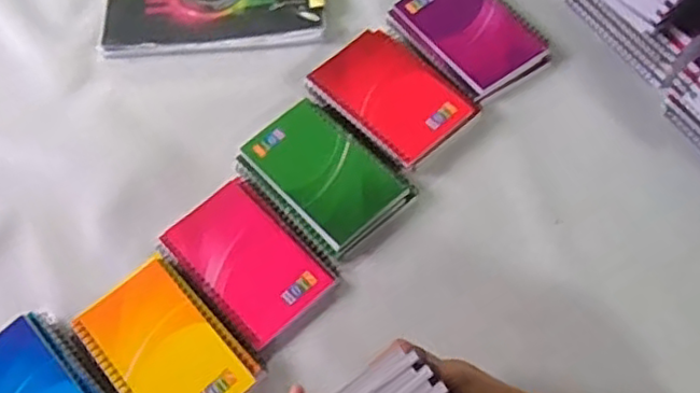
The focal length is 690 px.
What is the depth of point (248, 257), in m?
0.561
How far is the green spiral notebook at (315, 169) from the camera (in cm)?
59.4
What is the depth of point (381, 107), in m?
0.610
